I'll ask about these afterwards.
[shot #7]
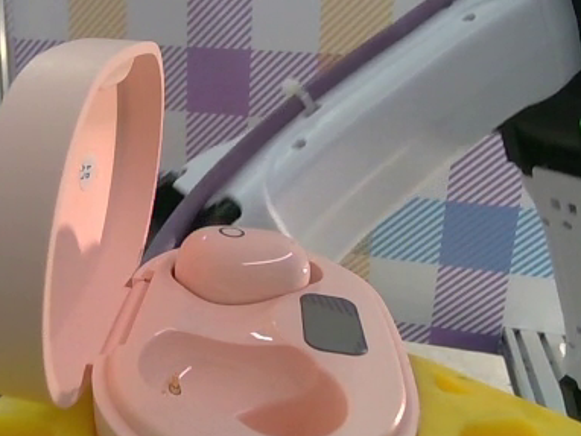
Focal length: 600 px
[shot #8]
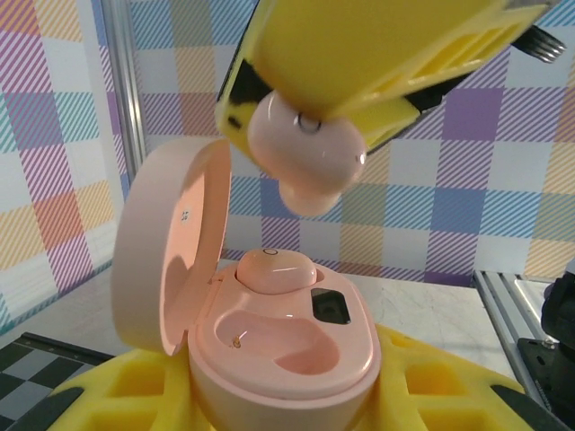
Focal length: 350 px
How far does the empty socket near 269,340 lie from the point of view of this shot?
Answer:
Roughly 7.2 cm
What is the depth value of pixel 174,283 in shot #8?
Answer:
Roughly 7.9 cm
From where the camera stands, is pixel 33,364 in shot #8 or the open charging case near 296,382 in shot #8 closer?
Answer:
The open charging case near 296,382 in shot #8
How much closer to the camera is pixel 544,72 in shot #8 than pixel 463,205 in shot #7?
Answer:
21.0 cm
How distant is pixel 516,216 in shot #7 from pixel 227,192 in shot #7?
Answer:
Roughly 62.8 cm
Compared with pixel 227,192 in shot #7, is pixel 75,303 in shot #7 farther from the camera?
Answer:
No
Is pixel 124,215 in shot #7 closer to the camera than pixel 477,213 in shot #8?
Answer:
Yes
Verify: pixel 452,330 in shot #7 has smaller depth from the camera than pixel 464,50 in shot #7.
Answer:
No
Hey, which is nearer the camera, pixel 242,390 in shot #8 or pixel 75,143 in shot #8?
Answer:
Pixel 242,390 in shot #8
